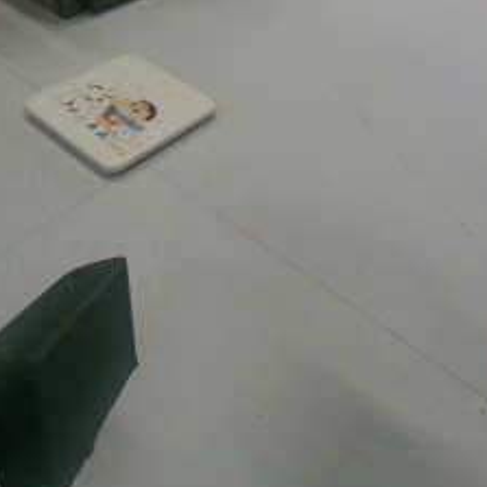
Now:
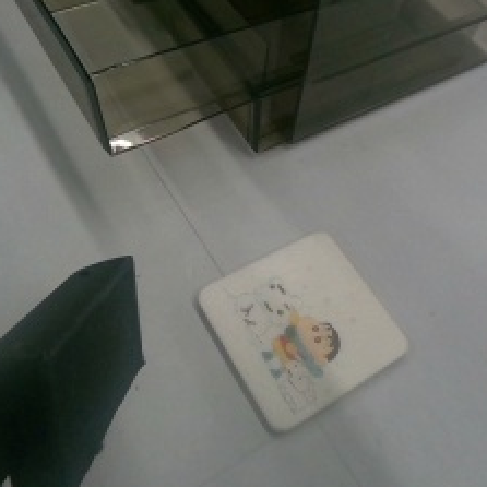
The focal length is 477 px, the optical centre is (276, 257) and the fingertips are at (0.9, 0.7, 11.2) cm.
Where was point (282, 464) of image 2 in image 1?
[121, 198]
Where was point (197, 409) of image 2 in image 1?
[36, 174]
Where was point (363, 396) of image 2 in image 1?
[186, 144]
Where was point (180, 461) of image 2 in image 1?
[25, 211]
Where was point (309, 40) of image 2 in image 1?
out of view
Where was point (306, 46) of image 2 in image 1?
out of view
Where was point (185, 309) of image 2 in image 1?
[14, 120]
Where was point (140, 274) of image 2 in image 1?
out of view
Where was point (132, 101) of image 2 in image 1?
out of view
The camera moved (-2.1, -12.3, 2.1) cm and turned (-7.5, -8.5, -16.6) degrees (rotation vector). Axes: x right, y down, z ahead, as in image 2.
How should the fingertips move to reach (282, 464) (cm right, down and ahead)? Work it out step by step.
Match in image 1: (121, 198)
Lens distortion: small
Corrected for the turn = (121, 198) rotated by (7.5, 8.5, 16.6) degrees = (224, 105)
Disparity in y = 105 - 464 = -359 px
Pixels from centre = 105 - 257 = -152 px
Depth = (focal length * move down - pixels from centre * move ahead) / disparity = (477 * (-12.3) - (-152) * 2.1) / (-359) = (-5867.1 - (-319.2)) / (-359) = -5547.9 / (-359) = 15.5 cm
Right of the camera = (x - centre x) * depth / focal length = (282 - 276) * 15.5 / 477 = 0.2 cm
Down from the camera = (y - centre y) * depth / focal length = (464 - 257) * 15.5 / 477 = 6.7 cm
From the fingertips = (right, down, depth) - fingertips = (0.2, 6.7, 15.5) - (0.9, 0.7, 11.2) = (-0.7, 6.0, 4.3) cm
Between the fingers? no
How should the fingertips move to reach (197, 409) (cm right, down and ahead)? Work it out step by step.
Match in image 1: (36, 174)
Lens distortion: small
Corrected for the turn = (36, 174) rotated by (7.5, 8.5, 16.6) degrees = (152, 60)
Disparity in y = 60 - 409 = -349 px
Pixels from centre = 60 - 257 = -197 px
Depth = (focal length * move down - pixels from centre * move ahead) / disparity = (477 * (-12.3) - (-197) * 2.1) / (-349) = (-5867.1 - (-413.7)) / (-349) = -5453.4 / (-349) = 15.6 cm
Right of the camera = (x - centre x) * depth / focal length = (197 - 276) * 15.6 / 477 = -2.6 cm
Down from the camera = (y - centre y) * depth / focal length = (409 - 257) * 15.6 / 477 = 5.0 cm
From the fingertips = (right, down, depth) - fingertips = (-2.6, 5.0, 15.6) - (0.9, 0.7, 11.2) = (-3.5, 4.3, 4.4) cm
Between the fingers? no
